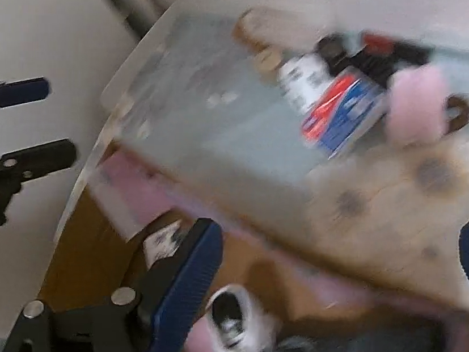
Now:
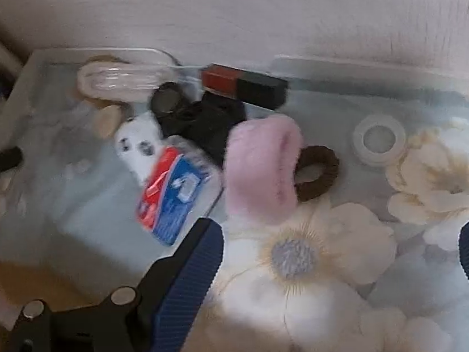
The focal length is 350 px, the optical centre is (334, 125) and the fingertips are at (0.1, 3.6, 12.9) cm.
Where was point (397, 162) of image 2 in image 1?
out of view
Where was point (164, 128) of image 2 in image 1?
[332, 66]
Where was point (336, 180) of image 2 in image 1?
out of view
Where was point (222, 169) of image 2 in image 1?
[386, 98]
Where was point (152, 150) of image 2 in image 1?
[319, 81]
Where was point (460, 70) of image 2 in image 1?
out of view
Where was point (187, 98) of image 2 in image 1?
[346, 50]
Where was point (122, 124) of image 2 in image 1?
[288, 61]
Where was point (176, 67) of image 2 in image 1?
[335, 24]
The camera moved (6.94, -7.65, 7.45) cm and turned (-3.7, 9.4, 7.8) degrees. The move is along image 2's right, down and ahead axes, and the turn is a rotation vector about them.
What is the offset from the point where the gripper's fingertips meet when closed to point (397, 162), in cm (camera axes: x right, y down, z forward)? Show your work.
Same point in image 1: out of view, so can't triangulate
Depth by eye ≈ 24.5 cm
Right of the camera = (x − centre x) × depth ÷ focal length = (397 − 334) × 24.5 ÷ 350 = 4.4 cm
Down from the camera = (y − centre y) × depth ÷ focal length = (162 − 125) × 24.5 ÷ 350 = 2.6 cm
From the fingertips = (right, down, depth) − fingertips = (4.4, 2.6, 24.5) − (0.1, 3.6, 12.9) = (4.3, -1.0, 11.6) cm
Between the fingers? no
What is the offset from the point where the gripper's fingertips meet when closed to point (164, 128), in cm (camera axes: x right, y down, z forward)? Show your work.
Same point in image 1: (332, 66)
Lens distortion: too large to triangulate
Depth by eye ≈ 25.9 cm
Right of the camera ≈ -13.8 cm
Down from the camera ≈ 0.2 cm
From the fingertips = (right, down, depth) − fingertips = (-13.8, 0.2, 25.9) − (0.1, 3.6, 12.9) = (-13.9, -3.4, 13.0) cm
Between the fingers? no
